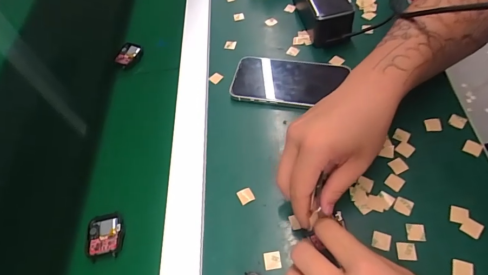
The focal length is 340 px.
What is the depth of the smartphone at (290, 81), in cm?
42.9
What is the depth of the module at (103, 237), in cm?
35.0
